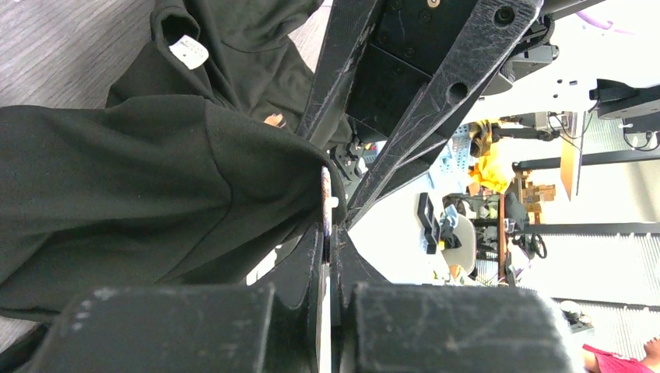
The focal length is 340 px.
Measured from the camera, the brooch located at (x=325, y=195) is 13.9 cm away.
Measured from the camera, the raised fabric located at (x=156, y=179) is 18.0 cm away.
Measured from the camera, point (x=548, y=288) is 359.0 cm away.
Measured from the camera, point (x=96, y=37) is 24.7 cm away.
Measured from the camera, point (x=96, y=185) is 18.8 cm away.
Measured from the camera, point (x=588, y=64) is 30.7 cm away.
